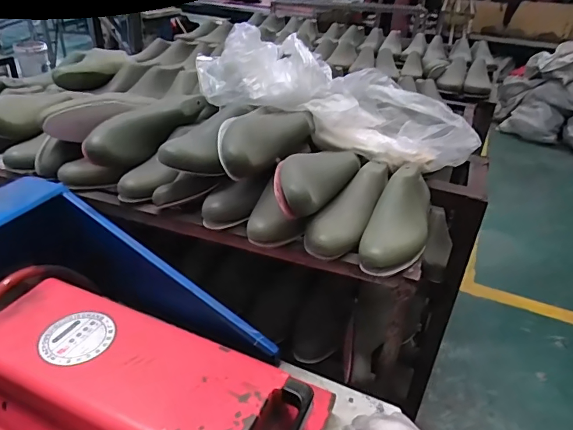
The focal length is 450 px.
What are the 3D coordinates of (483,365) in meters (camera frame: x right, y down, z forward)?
(0.849, 0.648, 1.954)

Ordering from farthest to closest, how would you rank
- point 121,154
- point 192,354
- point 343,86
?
point 343,86
point 121,154
point 192,354

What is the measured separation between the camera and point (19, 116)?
881 mm

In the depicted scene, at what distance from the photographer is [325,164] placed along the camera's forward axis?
729mm

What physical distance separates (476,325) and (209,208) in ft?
5.722

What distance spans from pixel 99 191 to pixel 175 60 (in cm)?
89.3

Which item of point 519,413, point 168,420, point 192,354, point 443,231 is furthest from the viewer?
point 519,413

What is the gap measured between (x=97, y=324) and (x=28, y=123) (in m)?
0.485

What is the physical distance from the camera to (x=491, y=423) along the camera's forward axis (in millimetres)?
1741

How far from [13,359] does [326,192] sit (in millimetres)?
487

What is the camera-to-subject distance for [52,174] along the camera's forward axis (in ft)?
2.736

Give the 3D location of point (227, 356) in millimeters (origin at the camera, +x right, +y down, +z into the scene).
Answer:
(-78, 188, 601)

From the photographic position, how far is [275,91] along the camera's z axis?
2.737ft

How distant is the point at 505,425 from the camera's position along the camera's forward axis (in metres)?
1.754

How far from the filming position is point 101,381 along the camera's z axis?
1.859 ft

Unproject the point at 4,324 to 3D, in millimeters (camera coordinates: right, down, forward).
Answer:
(-397, 154, 637)

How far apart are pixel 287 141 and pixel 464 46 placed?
159.0cm

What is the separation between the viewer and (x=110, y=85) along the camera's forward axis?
3.895 ft

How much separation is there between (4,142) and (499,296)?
7.312 ft

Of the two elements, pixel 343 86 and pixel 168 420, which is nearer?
pixel 168 420

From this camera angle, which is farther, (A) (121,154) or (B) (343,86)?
(B) (343,86)

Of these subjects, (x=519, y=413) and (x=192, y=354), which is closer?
(x=192, y=354)

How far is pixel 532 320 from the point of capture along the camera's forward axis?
7.260 feet
